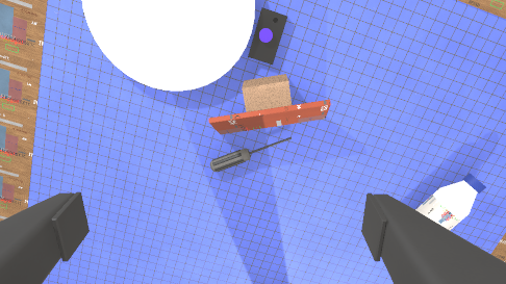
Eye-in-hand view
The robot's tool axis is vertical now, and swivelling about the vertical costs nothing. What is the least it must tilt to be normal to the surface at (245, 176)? 0 deg
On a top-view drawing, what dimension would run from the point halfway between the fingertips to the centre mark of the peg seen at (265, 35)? 0.036 m
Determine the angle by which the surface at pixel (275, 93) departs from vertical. 90 deg
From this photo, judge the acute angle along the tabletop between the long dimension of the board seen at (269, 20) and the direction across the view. 73 deg
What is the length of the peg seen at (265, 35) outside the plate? 0.007 m
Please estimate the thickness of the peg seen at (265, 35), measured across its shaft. 0.017 m
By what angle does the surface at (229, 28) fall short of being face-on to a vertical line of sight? 27 deg
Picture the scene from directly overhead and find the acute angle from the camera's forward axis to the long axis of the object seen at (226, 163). 65 deg
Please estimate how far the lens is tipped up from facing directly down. 20 deg
